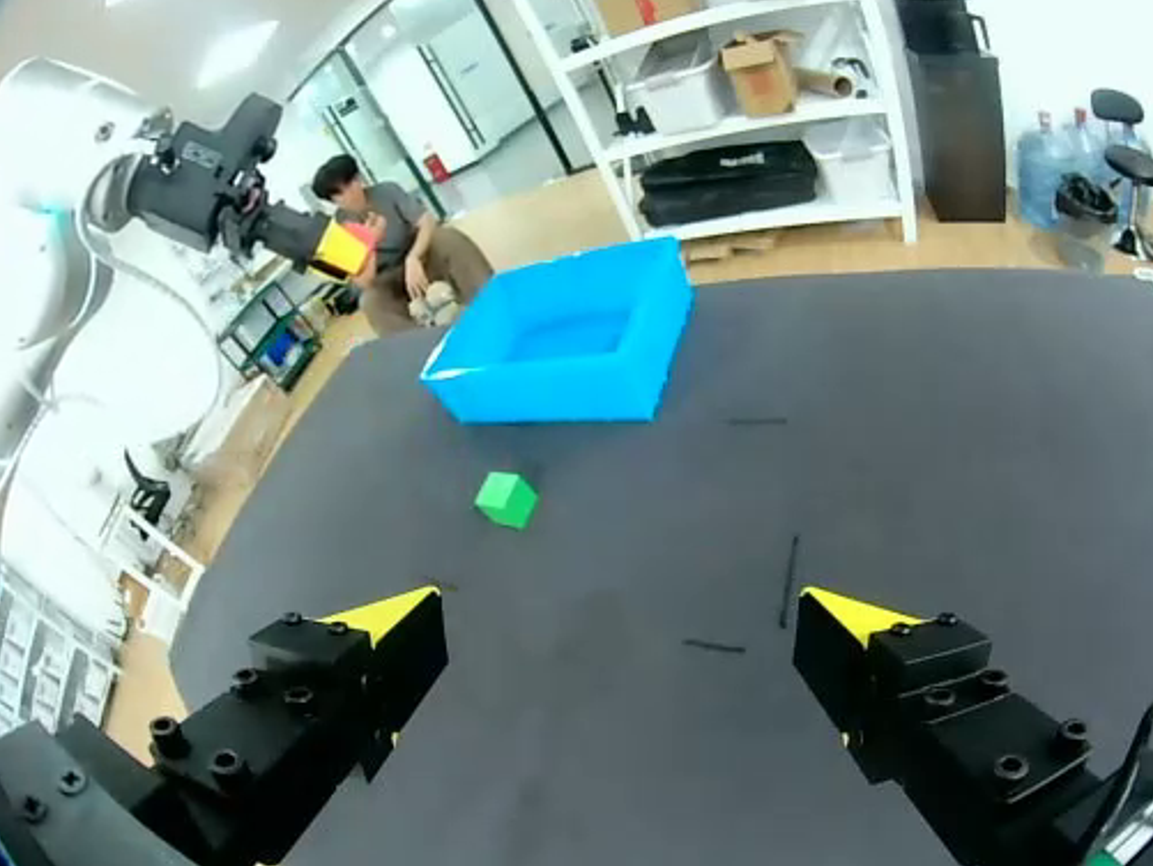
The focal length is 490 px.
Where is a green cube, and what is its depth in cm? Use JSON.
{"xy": [507, 500], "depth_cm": 35.0}
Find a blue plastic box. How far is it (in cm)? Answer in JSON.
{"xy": [567, 339], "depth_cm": 50.6}
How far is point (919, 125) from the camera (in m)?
1.384
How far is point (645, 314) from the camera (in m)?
0.364
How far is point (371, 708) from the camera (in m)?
0.069
